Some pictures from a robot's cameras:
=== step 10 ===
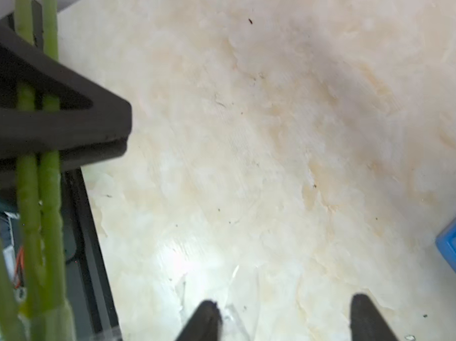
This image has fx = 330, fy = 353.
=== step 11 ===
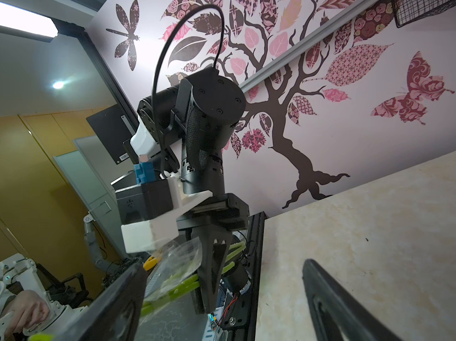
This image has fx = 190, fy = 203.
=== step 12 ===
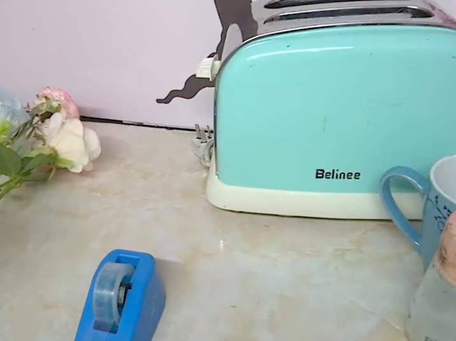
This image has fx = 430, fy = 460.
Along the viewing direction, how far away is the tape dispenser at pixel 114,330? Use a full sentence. Looking through the camera, the tape dispenser at pixel 114,330 is about 351 mm away.
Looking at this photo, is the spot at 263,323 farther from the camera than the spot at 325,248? no
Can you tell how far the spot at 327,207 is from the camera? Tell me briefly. The camera depth at the spot at 327,207 is 476 mm.
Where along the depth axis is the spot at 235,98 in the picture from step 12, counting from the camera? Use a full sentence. Relative to the camera, the spot at 235,98 in the picture from step 12 sits at a depth of 435 mm.
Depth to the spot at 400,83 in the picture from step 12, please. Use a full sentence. The spot at 400,83 in the picture from step 12 has a depth from the camera of 413 mm.
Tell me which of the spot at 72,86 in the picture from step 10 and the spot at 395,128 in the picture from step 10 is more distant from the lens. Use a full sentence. Between the spot at 72,86 in the picture from step 10 and the spot at 395,128 in the picture from step 10, the more distant from the lens is the spot at 395,128 in the picture from step 10.
